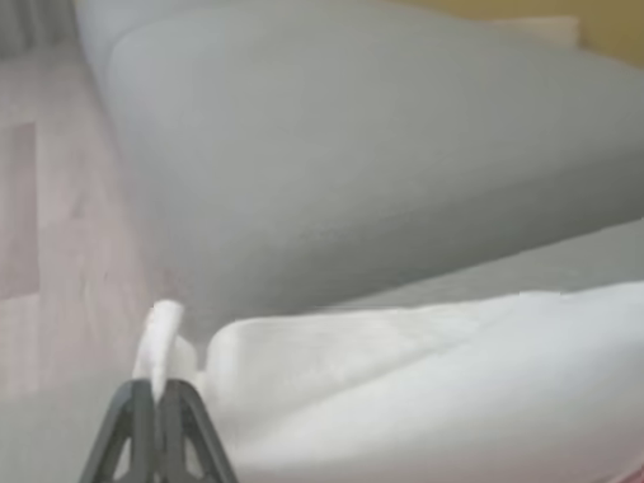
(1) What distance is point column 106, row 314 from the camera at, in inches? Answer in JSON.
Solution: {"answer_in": 42.2}
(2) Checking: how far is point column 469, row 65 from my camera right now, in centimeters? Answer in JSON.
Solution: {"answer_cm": 86.1}
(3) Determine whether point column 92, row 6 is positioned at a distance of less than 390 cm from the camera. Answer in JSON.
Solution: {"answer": true}
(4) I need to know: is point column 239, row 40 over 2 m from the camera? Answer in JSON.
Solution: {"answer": false}
